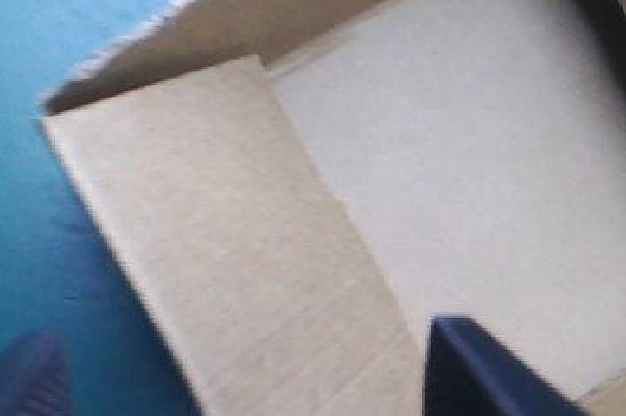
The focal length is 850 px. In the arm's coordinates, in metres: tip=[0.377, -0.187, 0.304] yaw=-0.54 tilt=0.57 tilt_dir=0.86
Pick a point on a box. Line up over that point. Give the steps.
Box: pixel (403, 121)
Going straight down, the gripper lands at: (184, 351)
Gap right in the picture ≈ 0.090 m
Gap up in the picture ≈ 0.089 m
Picture right, in the arm's axes = (cos(yaw), sin(yaw)) = (cos(-0.54), sin(-0.54)) = (0.858, -0.514)
Picture up, in the arm's axes = (-sin(yaw), cos(yaw)) = (0.514, 0.858)
Move = gap right · picture right + gap up · picture up = 0.090 · (0.858, -0.514) + 0.089 · (0.514, 0.858) = (0.123, 0.030) m
New position = tip + move = (0.377, -0.187) + (0.123, 0.030) = (0.500, -0.157) m
Distance to move = √(0.123² + 0.030²) = 0.127 m
Lined up already (within 0.02 m)? 0.127 ≥ 0.02, so no
